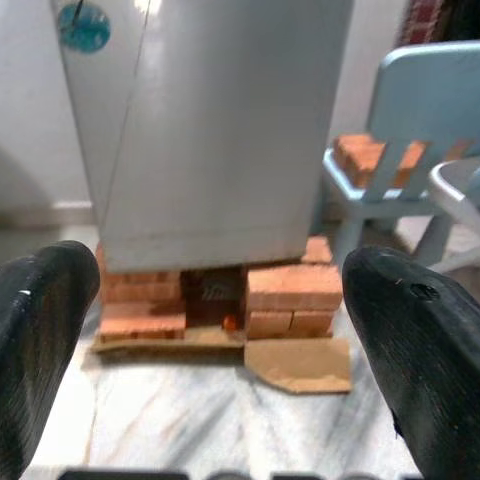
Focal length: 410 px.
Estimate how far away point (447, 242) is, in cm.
100.7
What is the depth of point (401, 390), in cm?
7.7
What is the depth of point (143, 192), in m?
0.770
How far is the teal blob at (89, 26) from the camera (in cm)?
59.9
